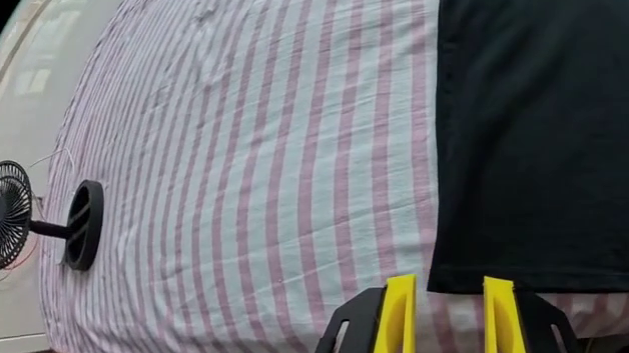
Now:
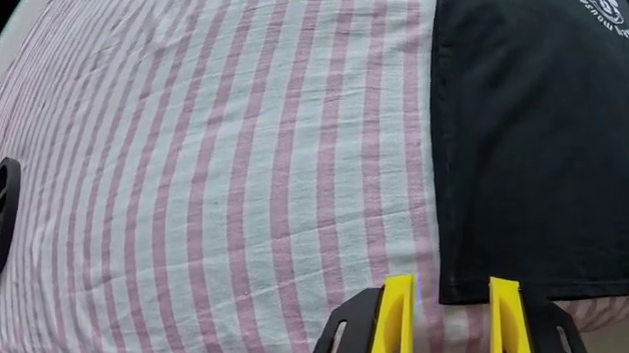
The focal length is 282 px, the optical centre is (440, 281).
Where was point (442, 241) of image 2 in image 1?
[445, 232]
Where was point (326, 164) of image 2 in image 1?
[341, 169]
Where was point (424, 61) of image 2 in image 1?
[431, 59]
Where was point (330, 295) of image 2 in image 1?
[344, 283]
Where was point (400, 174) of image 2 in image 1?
[406, 171]
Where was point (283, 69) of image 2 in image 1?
[307, 90]
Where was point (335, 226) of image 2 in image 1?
[348, 222]
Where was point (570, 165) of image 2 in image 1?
[595, 142]
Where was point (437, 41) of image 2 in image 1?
[441, 38]
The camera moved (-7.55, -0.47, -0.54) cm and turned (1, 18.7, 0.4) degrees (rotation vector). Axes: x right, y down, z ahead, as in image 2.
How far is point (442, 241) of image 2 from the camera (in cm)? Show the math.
In image 1: (445, 232)
Lens distortion: small
With the camera's turn undone = (445, 232) rotated by (-1, -18.7, -0.4) degrees = (350, 235)
Shift in x = 350 − 442 = -92 px
Pixels from centre = 350 − 440 = -90 px
Depth = (focal length × move right − pixels from centre × move ahead) / shift = (282 × (-7.55) − (-90) × (-0.54)) / (-92) = (-2129.1 − 48.6) / (-92) = -2177.7 / (-92) = 23.7 cm
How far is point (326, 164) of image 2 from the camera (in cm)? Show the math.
In image 1: (341, 169)
Lens distortion: too large to triangulate
Depth ≈ 21.4 cm
